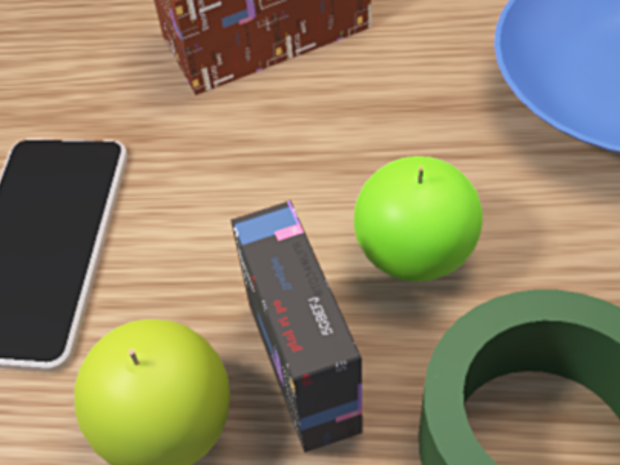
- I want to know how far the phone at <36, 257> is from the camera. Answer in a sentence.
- From the viewpoint of this photo, the phone at <36, 257> is 45.8 cm away.
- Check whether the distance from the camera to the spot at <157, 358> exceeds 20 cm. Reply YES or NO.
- YES
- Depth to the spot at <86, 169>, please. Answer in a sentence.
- In this image, the depth of the spot at <86, 169> is roughly 49.4 cm.
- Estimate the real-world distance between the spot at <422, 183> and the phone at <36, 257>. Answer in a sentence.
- Between the spot at <422, 183> and the phone at <36, 257>, the distance is 21.3 cm.
